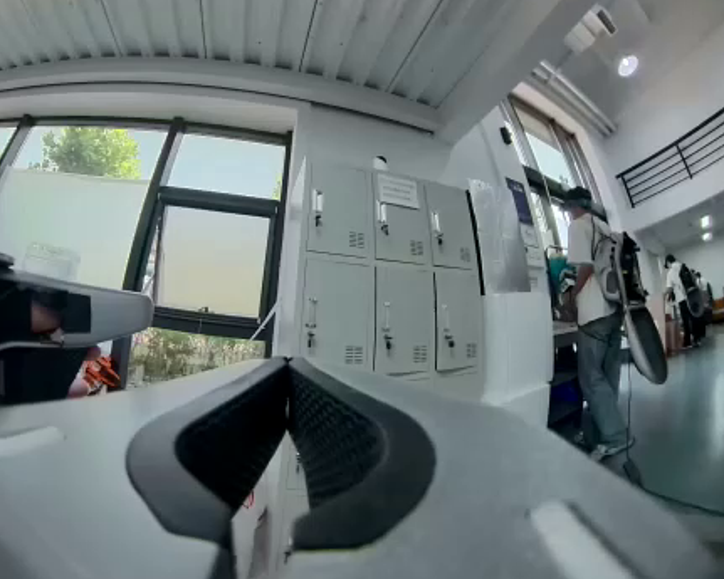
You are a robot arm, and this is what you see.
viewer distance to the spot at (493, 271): 1.37 meters
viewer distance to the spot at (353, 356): 0.96 meters
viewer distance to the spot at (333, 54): 1.30 meters
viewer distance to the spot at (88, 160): 1.06 meters
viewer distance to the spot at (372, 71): 1.49 meters
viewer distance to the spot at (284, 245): 1.44 meters
